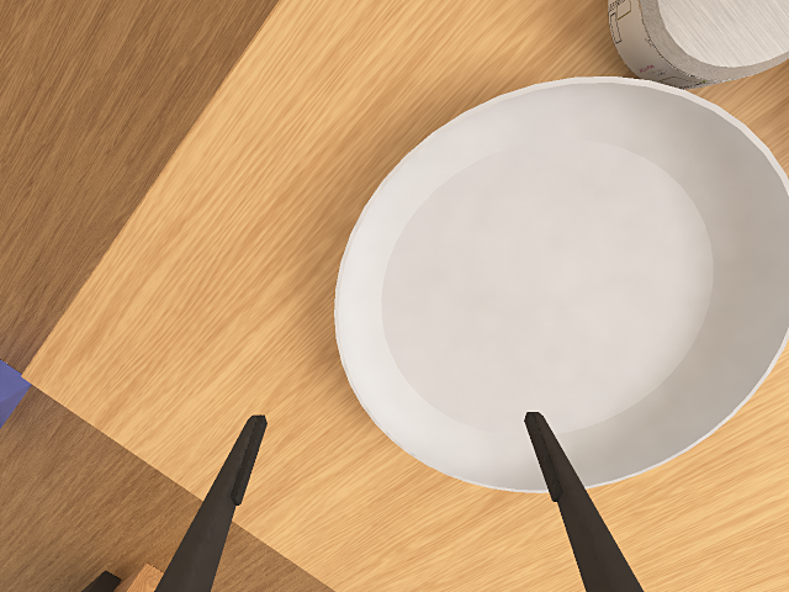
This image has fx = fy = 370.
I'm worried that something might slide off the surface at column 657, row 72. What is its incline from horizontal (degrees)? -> 90
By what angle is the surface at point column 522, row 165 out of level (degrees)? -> 0
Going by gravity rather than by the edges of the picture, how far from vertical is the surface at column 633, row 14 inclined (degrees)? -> 0
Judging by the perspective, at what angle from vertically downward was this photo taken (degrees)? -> 22
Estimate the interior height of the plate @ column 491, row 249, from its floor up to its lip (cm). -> 3
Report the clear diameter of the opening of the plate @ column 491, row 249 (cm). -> 24
